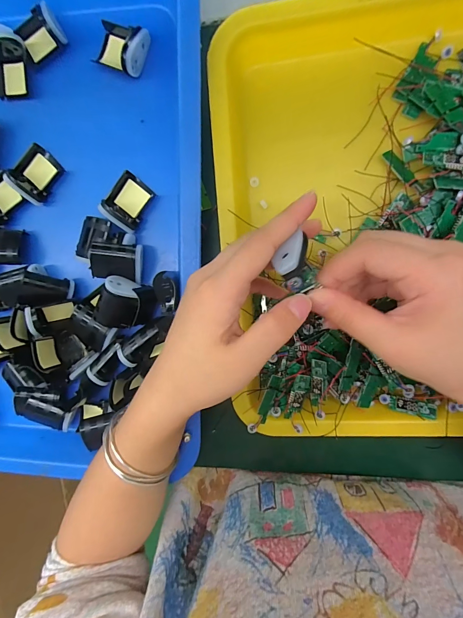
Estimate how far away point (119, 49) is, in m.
0.248
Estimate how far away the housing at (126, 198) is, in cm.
27.3
